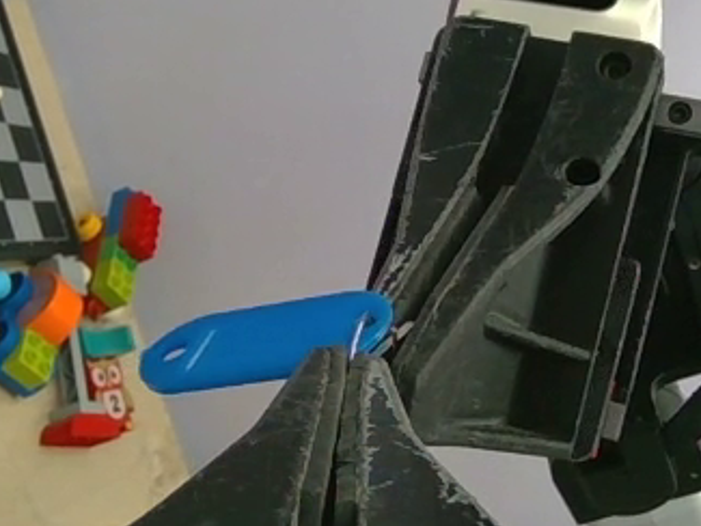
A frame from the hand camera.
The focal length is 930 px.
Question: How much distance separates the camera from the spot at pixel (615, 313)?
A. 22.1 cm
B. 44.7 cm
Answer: A

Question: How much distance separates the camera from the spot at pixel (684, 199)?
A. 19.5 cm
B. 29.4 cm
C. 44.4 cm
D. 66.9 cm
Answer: B

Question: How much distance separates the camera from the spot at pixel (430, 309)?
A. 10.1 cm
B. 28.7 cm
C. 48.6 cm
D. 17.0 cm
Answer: D

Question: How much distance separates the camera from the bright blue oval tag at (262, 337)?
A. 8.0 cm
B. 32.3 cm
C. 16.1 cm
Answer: C

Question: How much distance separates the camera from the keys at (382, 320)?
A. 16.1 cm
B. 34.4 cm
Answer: A

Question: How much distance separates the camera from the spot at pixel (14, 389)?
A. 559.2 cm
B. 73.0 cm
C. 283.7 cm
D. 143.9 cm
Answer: B

